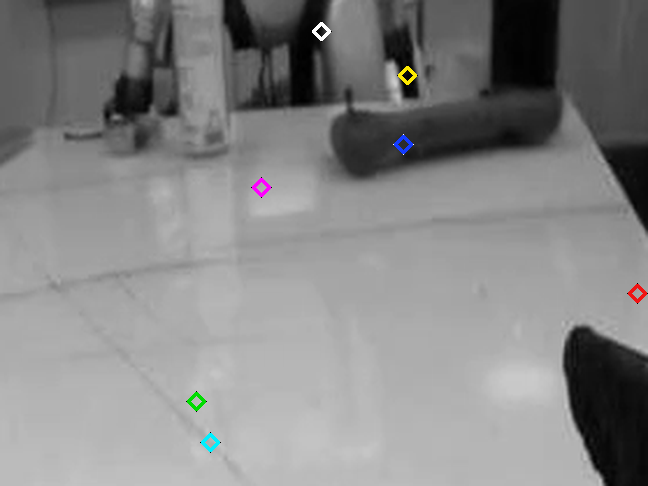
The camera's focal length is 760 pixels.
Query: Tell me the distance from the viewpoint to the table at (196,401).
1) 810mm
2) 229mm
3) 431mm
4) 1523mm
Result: 3
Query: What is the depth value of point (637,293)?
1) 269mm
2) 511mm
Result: 2
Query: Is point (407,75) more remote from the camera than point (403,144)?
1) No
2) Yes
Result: 2
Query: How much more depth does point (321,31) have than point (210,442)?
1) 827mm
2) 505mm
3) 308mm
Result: 1
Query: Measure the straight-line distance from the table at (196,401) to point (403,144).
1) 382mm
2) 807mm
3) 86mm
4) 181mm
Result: 1
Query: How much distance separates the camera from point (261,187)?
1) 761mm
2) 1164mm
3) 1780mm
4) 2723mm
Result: 1
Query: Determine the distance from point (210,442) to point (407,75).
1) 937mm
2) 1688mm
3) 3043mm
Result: 1
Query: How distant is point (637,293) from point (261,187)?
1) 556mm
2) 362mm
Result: 2
